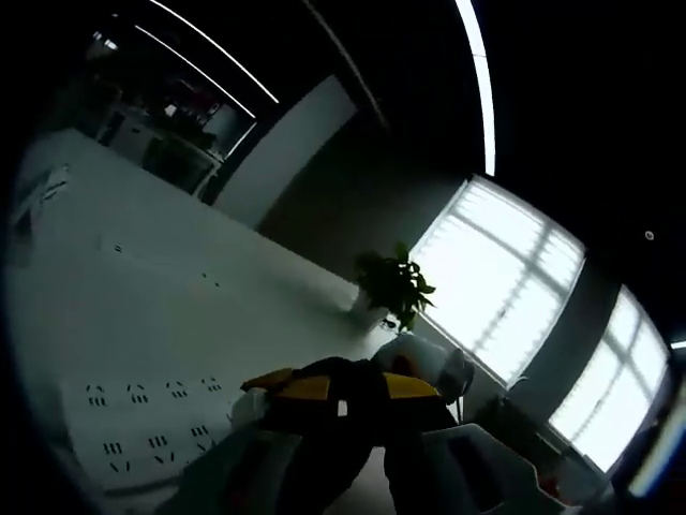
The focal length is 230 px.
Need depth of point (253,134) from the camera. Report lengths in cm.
236.0
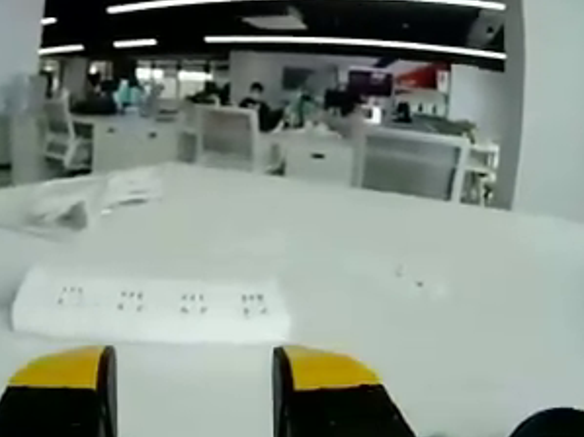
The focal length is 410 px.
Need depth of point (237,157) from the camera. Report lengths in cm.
250.8
